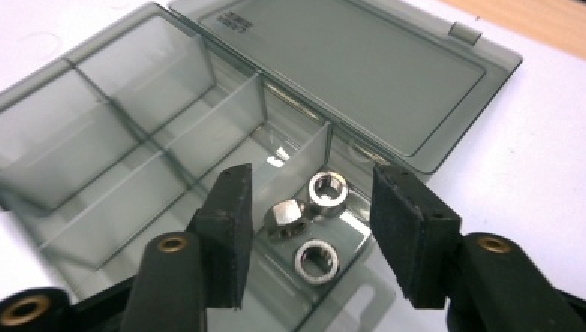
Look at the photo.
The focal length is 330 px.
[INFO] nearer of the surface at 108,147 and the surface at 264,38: the surface at 108,147
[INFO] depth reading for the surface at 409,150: 19 cm
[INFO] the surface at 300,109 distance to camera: 21 cm
